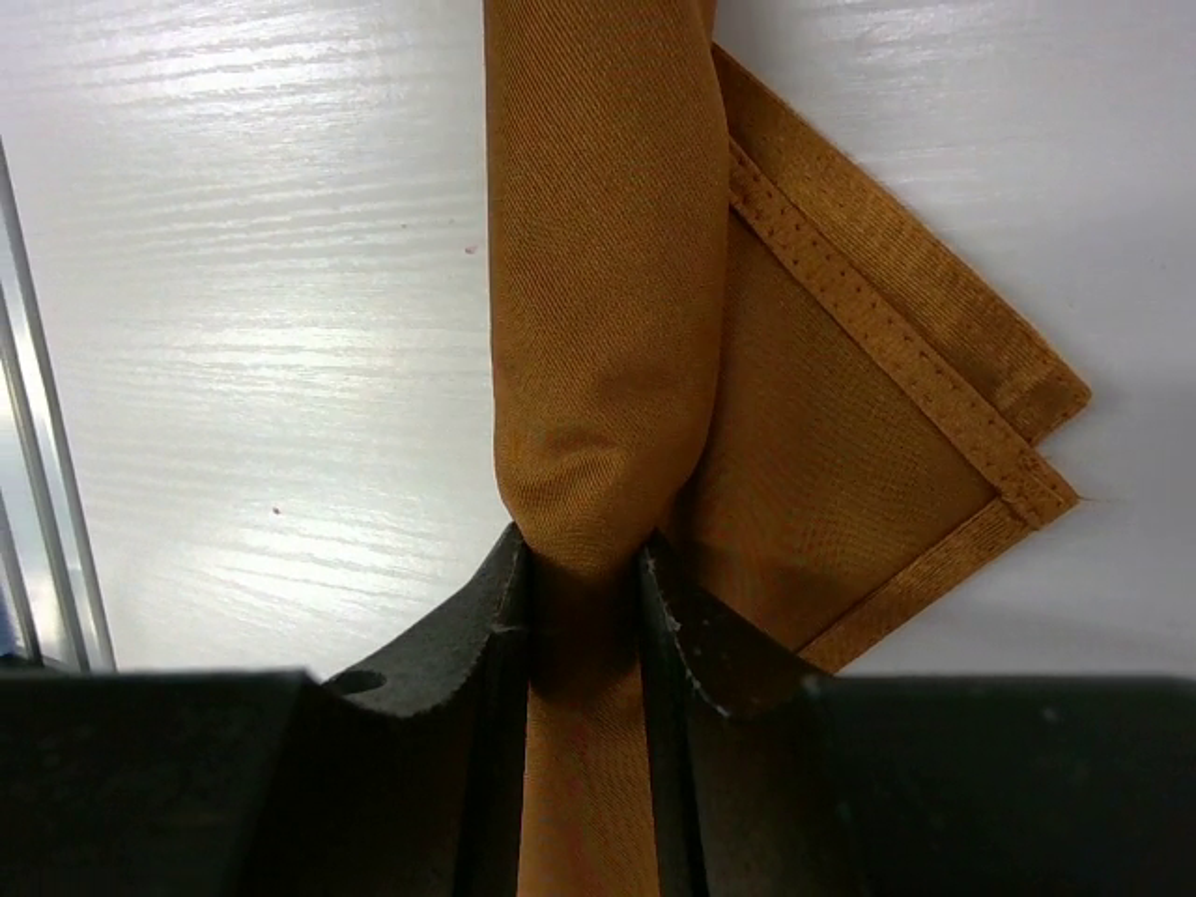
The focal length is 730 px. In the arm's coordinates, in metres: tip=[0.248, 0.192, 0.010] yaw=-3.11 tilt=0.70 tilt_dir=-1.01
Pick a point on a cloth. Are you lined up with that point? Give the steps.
Cloth: pixel (750, 365)
Where the gripper would land if lowered straight down: (585, 552)
Error right in the image ~ 0.031 m
Error up in the image ~ 0.040 m
Image right, in the arm's axes = (cos(yaw), sin(yaw)) = (cos(-3.11), sin(-3.11)) = (-1.000, -0.032)
Image up, in the arm's axes = (-sin(yaw), cos(yaw)) = (0.032, -1.000)
Move = error right * image right + error up * image up = 0.031 * (-1.000, -0.032) + 0.040 * (0.032, -1.000) = (-0.030, -0.041) m
Goal = tip + move = (0.248, 0.192) + (-0.030, -0.041) = (0.218, 0.151) m
Distance to move = sqrt((-0.030)**2 + (-0.041)**2) = 0.051 m
Lined up (within 0.02 m)? 0.051 >= 0.02, so no
